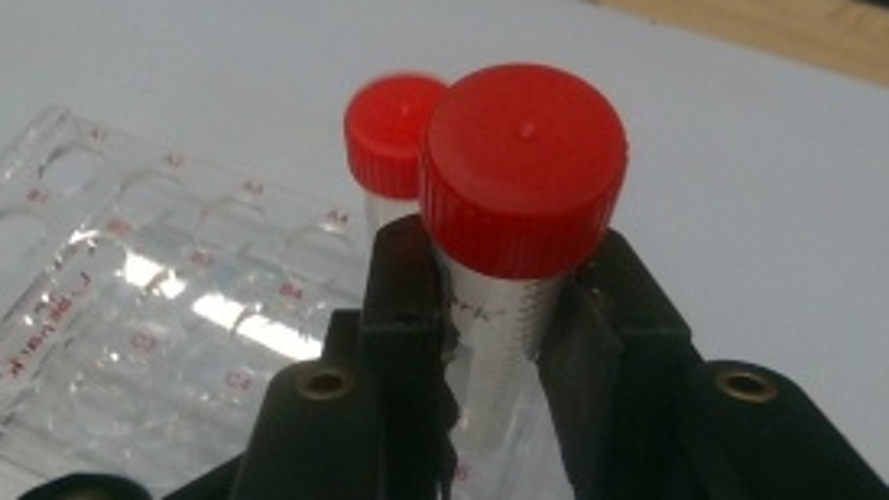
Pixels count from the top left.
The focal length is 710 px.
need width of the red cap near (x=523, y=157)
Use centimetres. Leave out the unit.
2.0
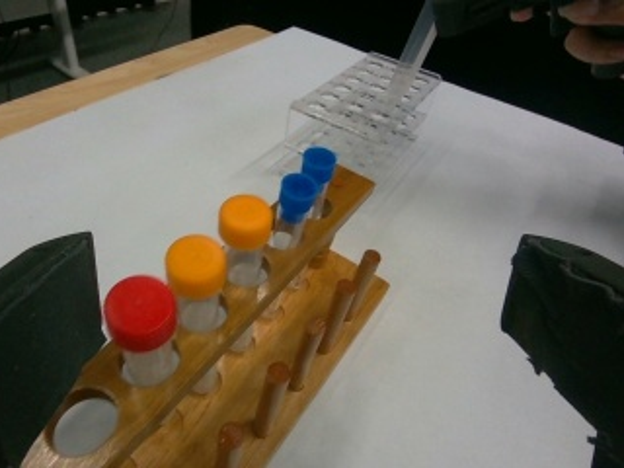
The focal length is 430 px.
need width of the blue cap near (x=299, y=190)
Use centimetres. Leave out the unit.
1.5
